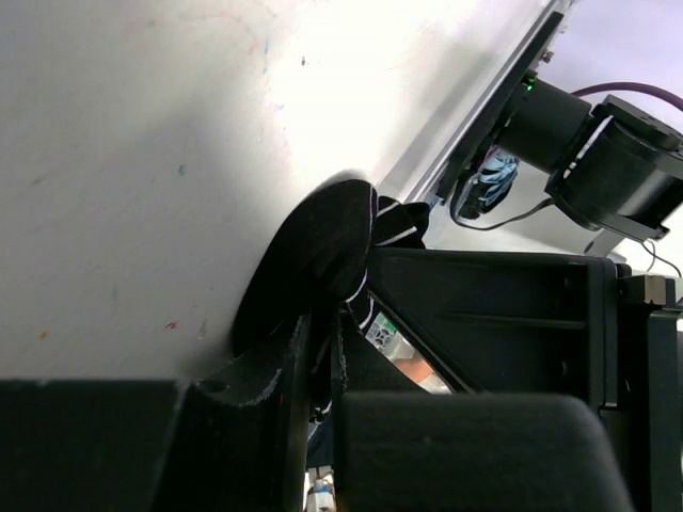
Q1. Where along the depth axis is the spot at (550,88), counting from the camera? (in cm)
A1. 33.3

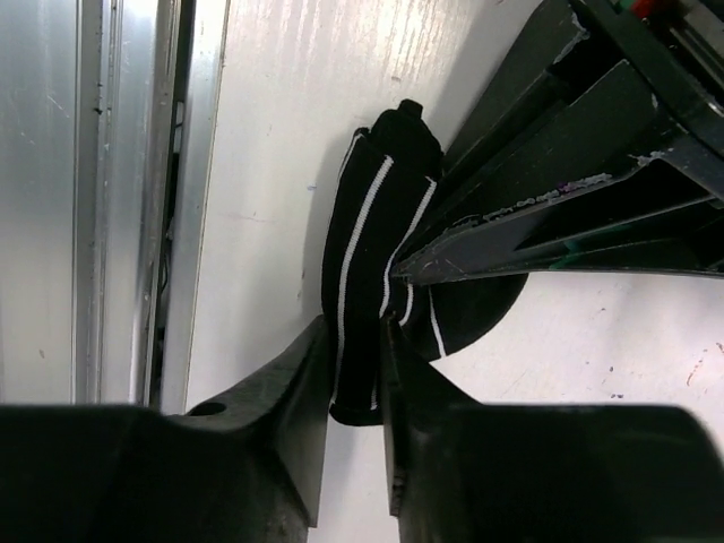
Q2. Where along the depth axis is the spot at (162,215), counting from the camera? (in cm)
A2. 13.4

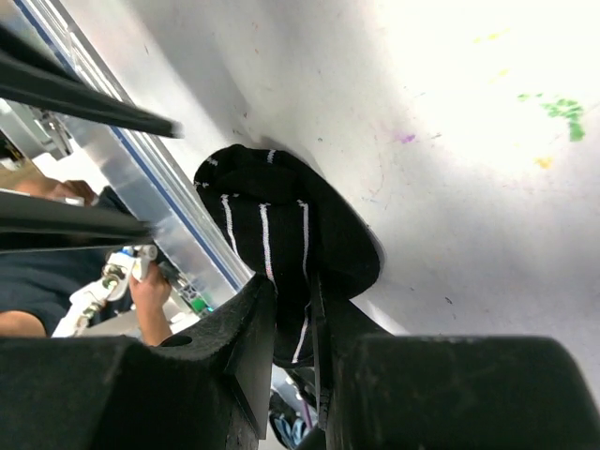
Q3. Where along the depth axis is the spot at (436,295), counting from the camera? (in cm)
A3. 10.6

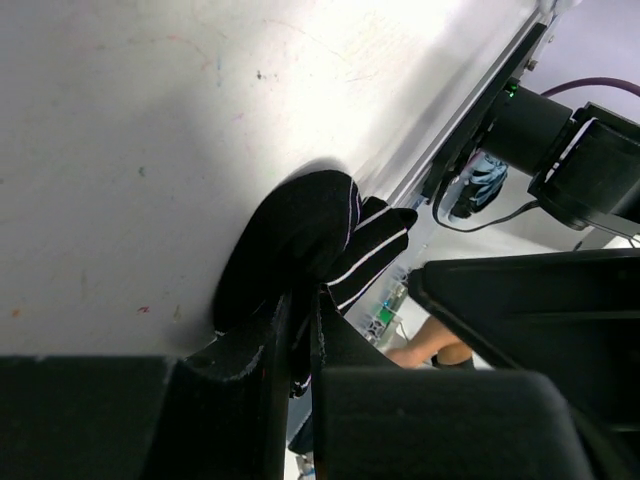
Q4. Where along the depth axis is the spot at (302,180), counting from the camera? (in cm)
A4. 11.7

